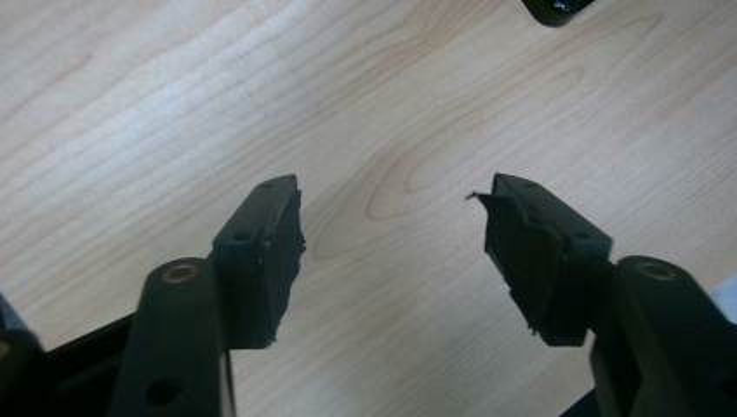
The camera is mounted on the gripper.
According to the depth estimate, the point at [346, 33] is 174 millimeters from the camera.
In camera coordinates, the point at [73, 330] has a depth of 161 millimeters.
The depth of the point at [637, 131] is 185 millimeters.
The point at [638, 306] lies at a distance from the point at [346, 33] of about 157 millimeters.
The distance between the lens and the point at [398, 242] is 174 millimeters.
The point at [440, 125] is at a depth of 177 millimeters.
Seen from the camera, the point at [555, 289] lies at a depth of 77 millimeters.
